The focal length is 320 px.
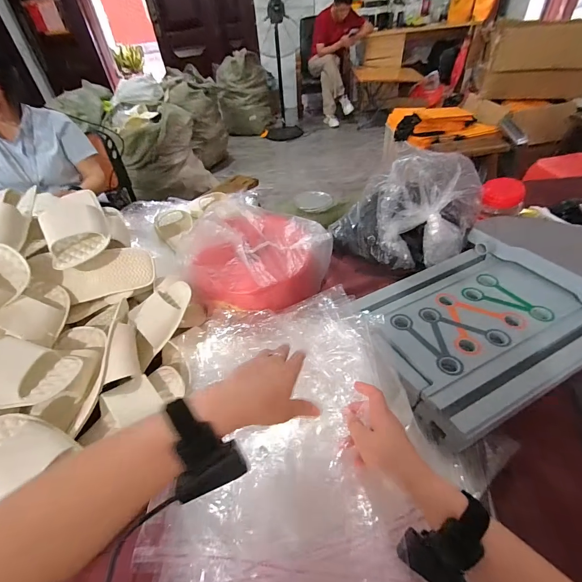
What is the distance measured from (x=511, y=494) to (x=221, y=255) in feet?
2.010

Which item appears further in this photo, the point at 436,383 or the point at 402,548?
the point at 436,383

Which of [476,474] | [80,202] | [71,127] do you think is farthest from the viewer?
[71,127]

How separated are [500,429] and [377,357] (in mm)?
215

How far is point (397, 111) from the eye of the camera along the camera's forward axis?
8.315 ft

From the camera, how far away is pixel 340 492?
1.306 feet

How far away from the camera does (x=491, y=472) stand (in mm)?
450

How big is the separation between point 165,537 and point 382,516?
0.268m

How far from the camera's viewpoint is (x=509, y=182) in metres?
0.747

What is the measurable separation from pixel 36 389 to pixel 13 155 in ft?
3.786

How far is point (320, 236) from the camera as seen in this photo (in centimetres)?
70.1

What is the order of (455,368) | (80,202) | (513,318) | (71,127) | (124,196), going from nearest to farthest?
(455,368)
(513,318)
(80,202)
(71,127)
(124,196)

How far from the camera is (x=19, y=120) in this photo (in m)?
1.160

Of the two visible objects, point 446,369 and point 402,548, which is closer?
point 402,548

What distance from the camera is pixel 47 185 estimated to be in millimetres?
1261

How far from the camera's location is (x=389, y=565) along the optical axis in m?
0.341

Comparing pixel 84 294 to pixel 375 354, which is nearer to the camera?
pixel 375 354

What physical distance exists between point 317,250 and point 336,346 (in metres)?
0.234

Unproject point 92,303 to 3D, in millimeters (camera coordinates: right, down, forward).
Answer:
(-410, 27, 647)

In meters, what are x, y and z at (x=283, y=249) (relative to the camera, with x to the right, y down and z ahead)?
(-0.017, -0.089, 0.701)

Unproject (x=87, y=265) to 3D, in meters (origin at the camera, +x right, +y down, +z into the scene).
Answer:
(-0.396, -0.050, 0.613)

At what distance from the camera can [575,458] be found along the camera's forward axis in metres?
0.482

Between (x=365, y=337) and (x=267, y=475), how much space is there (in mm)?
263
